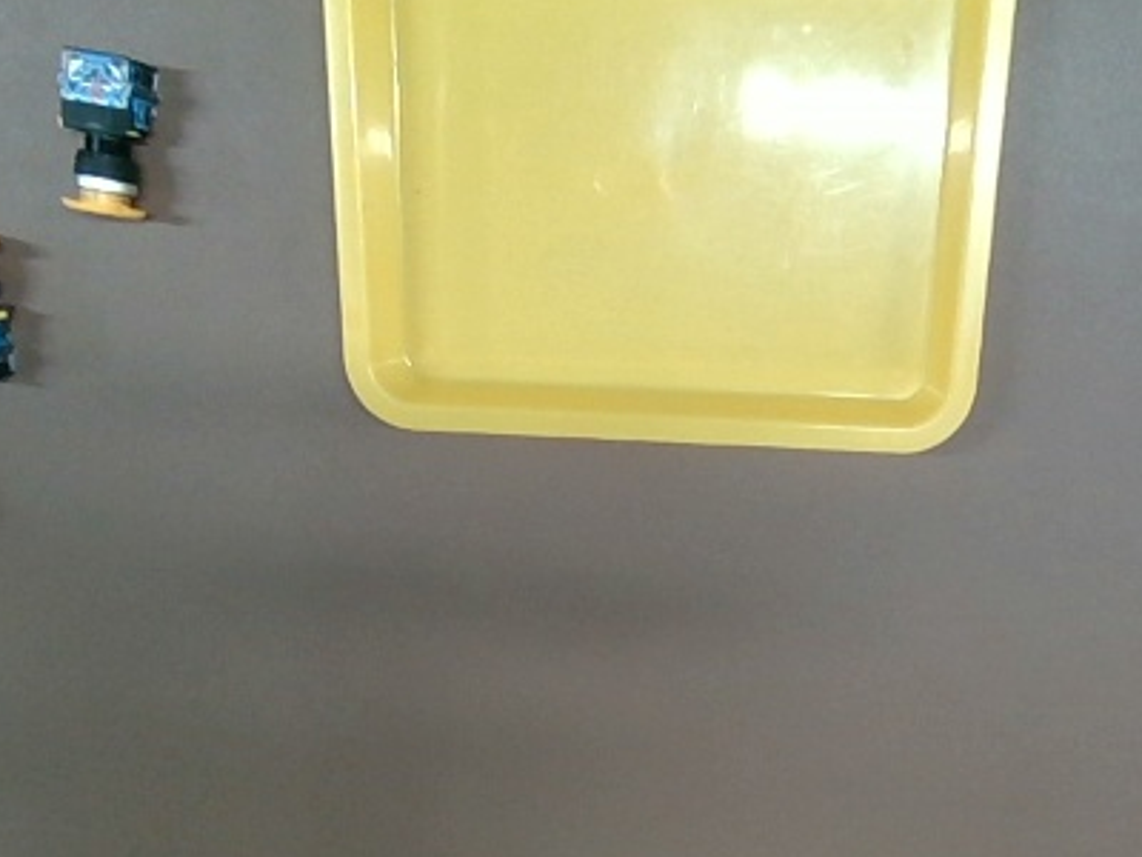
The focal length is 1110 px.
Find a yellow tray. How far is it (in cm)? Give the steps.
Location: (675, 167)
Opposite edges: (332, 148), (997, 176)
Span in pixels = √((997 - 332)² + (176 - 148)²) = 666 px
Actual span ≈ 33.1 cm
Distance from the camera = focal length × actual span / span in pixels = 1110 × 33.1 / 666 = 55.2 cm
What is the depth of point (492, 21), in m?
0.557
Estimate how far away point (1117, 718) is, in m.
0.646
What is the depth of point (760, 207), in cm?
57.6
